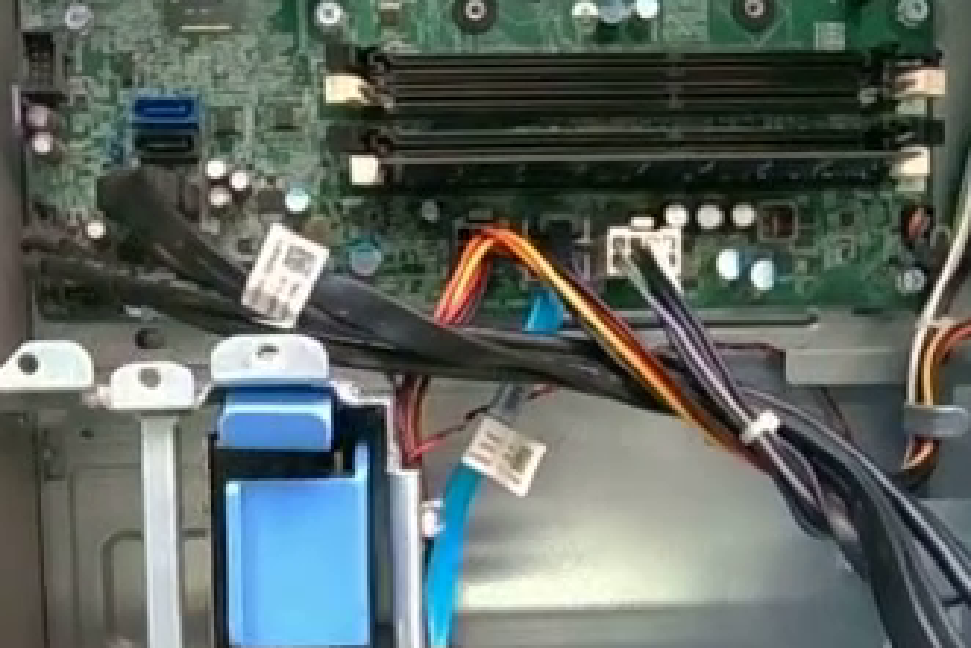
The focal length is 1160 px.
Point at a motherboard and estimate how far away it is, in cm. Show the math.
Pixel: (400, 7)
Edges: (24, 39), (931, 39)
Span in pixels = 931 − 24 = 907 px
Real span ≈ 24.1 cm
Depth = focal length × real span ÷ span in pixels = 1160 × 24.1 ÷ 907 = 30.8 cm
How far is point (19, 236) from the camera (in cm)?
30.0
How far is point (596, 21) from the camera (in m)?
0.310
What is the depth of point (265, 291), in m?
0.247
